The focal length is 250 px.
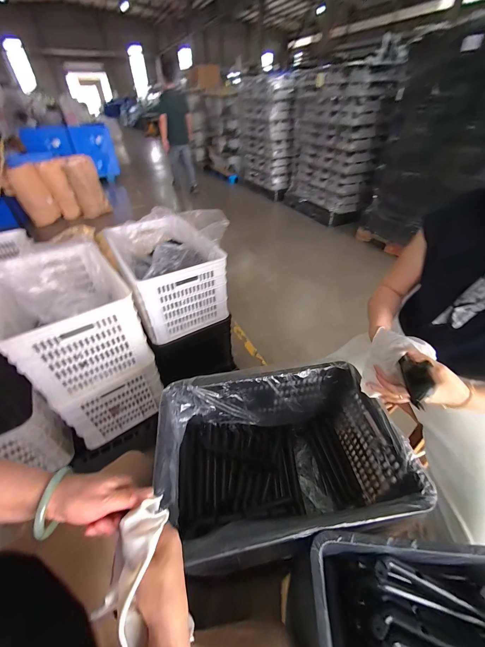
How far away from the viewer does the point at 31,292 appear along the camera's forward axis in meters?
0.891

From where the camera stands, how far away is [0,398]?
0.698 m

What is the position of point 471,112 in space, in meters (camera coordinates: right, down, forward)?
(1.542, -1.421, 1.693)

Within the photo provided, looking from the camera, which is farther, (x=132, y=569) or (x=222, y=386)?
(x=222, y=386)

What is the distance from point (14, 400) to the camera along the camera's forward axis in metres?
0.722

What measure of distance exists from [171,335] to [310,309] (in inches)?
48.19

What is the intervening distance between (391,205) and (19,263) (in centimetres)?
269.2

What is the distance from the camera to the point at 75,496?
1.034 ft

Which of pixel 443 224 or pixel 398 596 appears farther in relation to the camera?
pixel 443 224

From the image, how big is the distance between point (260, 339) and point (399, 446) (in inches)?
50.29

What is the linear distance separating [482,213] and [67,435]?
272.1 cm

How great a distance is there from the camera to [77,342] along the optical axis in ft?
2.430

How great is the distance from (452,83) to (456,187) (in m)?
0.686

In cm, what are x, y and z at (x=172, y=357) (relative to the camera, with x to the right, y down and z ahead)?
(-29.7, 14.5, 107.0)

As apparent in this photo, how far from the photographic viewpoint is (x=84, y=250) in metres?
1.036

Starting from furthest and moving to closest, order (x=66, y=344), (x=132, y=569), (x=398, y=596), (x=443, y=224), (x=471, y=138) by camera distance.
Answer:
(x=443, y=224), (x=471, y=138), (x=66, y=344), (x=398, y=596), (x=132, y=569)

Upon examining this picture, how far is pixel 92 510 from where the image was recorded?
12.55 inches

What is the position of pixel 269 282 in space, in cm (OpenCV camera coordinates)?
(24.7, -37.8, 232.7)

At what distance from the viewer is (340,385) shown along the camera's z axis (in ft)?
2.506

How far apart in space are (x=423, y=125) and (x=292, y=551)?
110.86 inches

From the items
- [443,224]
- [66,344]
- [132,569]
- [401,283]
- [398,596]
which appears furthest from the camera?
[443,224]

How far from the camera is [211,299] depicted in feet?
3.398

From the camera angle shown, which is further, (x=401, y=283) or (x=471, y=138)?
(x=471, y=138)
